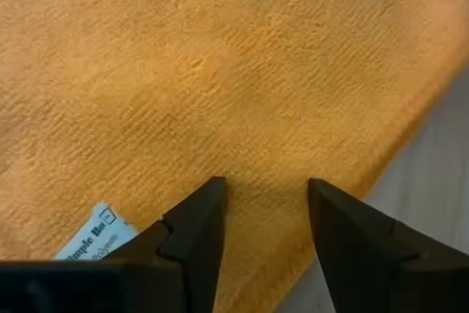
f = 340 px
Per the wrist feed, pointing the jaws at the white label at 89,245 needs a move down.
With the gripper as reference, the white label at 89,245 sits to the left.
